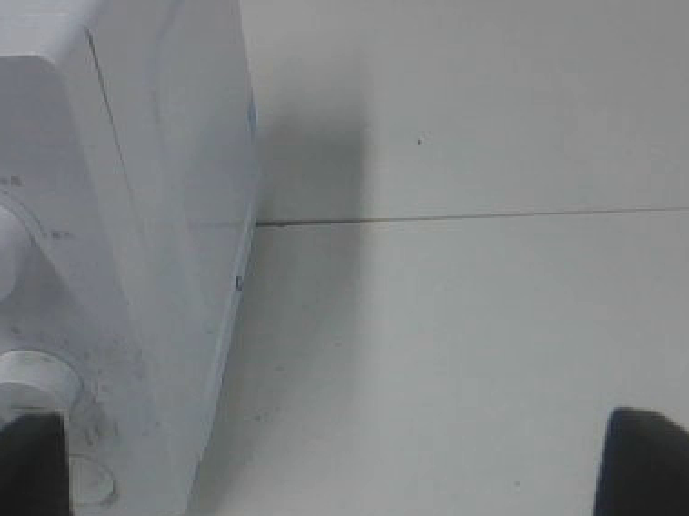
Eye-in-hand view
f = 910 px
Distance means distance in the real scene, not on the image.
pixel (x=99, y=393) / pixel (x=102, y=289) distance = 2 inches
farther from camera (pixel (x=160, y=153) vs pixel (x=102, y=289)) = Pixel (x=160, y=153)
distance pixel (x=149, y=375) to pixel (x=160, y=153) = 4 inches
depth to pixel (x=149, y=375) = 15 inches
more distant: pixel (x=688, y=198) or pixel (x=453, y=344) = Pixel (x=688, y=198)
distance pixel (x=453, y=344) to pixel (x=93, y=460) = 9 inches
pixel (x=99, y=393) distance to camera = 15 inches
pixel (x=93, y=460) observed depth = 16 inches
